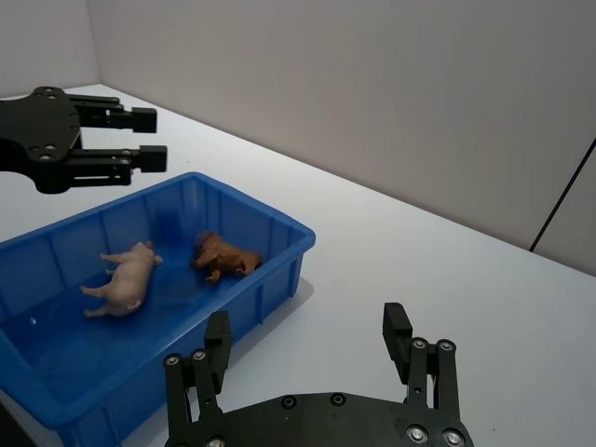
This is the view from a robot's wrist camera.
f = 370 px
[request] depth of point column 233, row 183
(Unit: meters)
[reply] 0.554 meters
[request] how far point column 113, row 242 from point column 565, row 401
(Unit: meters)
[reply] 0.433 meters
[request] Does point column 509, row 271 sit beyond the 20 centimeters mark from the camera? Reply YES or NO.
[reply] YES
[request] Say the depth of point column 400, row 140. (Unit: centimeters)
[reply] 52.9 centimeters
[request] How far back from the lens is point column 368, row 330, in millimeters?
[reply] 350 millimeters
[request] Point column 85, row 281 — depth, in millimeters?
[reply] 352 millimeters
